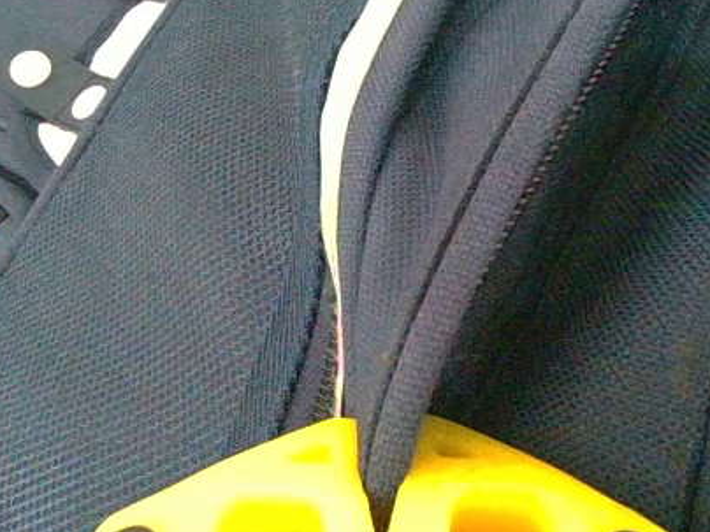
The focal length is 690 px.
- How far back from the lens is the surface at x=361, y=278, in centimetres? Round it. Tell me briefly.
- From the viewpoint of this photo, the surface at x=361, y=278 is 9 centimetres away.
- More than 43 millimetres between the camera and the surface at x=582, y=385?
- yep
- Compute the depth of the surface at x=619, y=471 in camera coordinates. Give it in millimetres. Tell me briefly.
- The surface at x=619, y=471 appears at a camera distance of 95 millimetres.
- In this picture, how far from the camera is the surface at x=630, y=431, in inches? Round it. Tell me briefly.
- Looking through the camera, the surface at x=630, y=431 is about 4 inches away.
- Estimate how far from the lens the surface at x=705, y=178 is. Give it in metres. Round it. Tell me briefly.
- The distance between the lens and the surface at x=705, y=178 is 0.11 metres.
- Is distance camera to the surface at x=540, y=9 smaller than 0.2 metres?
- yep
